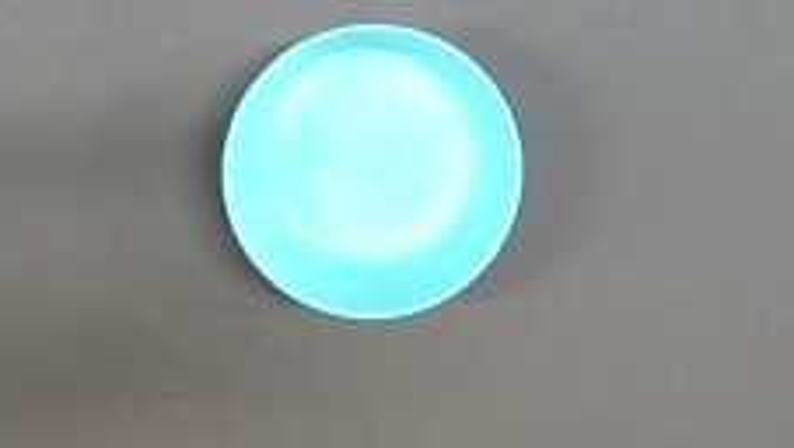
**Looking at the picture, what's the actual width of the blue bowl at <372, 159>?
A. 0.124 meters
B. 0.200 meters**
A

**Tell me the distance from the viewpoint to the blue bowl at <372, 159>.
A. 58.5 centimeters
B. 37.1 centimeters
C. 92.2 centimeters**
A

